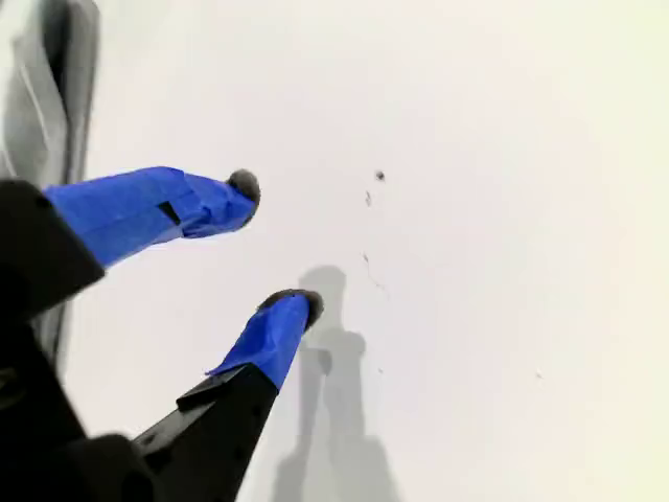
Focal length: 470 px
[request] What's the range from the camera to the spot at (317,129)? Answer in inches.
[reply] about 7.5 inches
[request] distance from camera to the spot at (384,44)? Answer in inches.
[reply] about 7.2 inches
[request] Find out if the spot at (644,202) is farther than 8 inches from the camera
(yes/no)
[reply] no
[request] What distance separates the spot at (262,232) from the camera? Answer in inches.
[reply] about 7.5 inches
[request] Give the 3D distance separating the spot at (644,202) and the spot at (384,44). Answer in inches.
[reply] about 4.3 inches
[request] From the camera's viewpoint, is the spot at (604,318) closer in than the spot at (419,281)? (yes/no)
[reply] yes
[request] How far do you reckon the spot at (262,232) is from the spot at (391,271)? Answer in inches.
[reply] about 2.4 inches
